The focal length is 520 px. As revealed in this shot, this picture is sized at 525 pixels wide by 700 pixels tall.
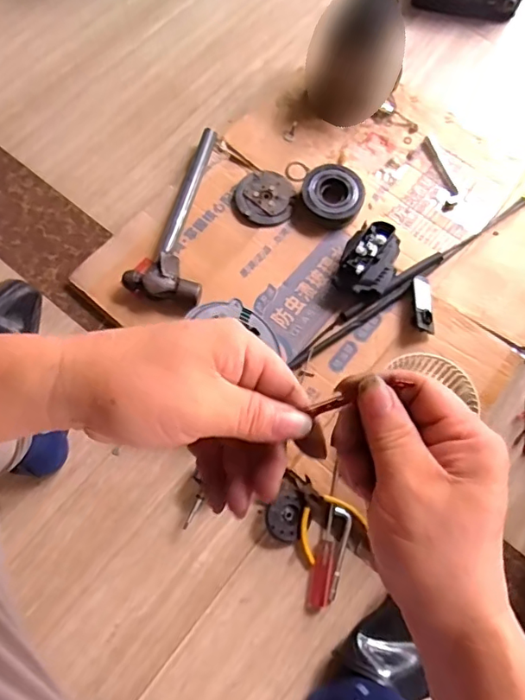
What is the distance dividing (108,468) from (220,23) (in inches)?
35.57

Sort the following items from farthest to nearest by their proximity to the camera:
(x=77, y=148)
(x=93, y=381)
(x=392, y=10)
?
(x=77, y=148), (x=392, y=10), (x=93, y=381)

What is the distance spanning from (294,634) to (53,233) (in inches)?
28.61

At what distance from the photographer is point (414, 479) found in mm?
235

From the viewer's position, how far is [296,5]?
3.527 feet

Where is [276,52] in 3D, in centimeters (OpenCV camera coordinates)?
(2.8, -59.0, 103.5)

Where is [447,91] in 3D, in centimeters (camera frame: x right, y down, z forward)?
(36.4, -50.9, 102.7)

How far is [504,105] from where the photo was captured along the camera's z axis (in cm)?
101.8

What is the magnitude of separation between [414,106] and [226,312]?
0.575m

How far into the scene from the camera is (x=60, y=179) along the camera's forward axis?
942 mm

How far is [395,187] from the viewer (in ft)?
3.023

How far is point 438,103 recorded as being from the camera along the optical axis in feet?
3.294

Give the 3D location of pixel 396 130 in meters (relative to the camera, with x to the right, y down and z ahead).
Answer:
(0.250, -0.408, 0.970)

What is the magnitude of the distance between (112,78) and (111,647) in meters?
0.974

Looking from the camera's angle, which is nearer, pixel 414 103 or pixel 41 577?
pixel 41 577

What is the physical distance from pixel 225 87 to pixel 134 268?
1.427ft

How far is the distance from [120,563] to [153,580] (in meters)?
0.052

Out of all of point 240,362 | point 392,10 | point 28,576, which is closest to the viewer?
point 240,362

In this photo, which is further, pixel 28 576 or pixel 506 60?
pixel 506 60

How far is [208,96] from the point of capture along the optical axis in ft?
3.269

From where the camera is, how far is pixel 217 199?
2.952 feet

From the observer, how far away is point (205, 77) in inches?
39.98

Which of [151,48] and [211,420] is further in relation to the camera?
[151,48]
